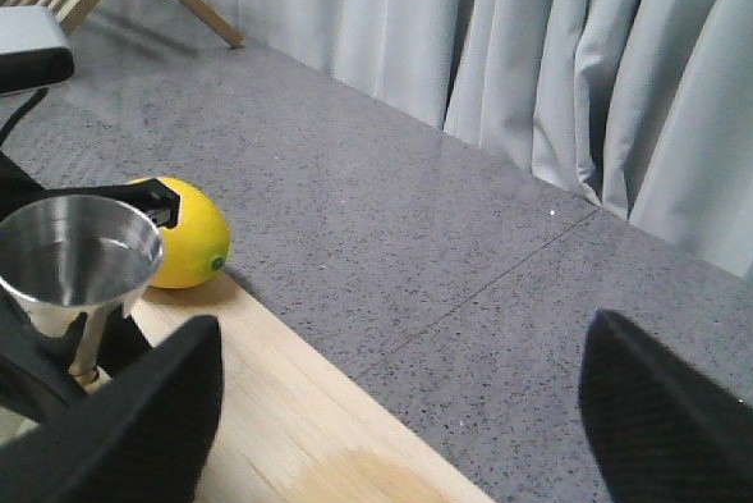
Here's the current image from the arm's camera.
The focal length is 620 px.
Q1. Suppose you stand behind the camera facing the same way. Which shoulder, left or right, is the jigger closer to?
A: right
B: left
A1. B

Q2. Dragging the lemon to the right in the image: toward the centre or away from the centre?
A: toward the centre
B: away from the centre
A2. A

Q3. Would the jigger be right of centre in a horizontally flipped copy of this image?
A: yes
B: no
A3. A

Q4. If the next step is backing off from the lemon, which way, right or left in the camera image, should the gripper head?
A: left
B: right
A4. B

